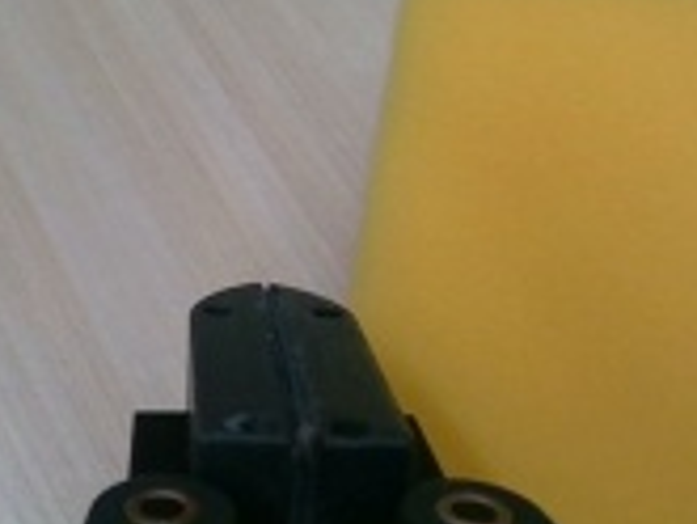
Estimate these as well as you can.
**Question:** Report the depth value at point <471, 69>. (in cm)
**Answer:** 13.3 cm

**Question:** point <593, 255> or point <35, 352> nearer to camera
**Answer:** point <593, 255>

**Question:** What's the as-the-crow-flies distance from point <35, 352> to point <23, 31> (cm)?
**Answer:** 7.1 cm

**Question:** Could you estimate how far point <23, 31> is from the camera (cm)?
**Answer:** 17.9 cm

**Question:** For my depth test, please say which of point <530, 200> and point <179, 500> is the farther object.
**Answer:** point <530, 200>

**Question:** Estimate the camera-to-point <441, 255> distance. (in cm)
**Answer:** 11.7 cm

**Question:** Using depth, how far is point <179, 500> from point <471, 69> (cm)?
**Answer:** 8.3 cm

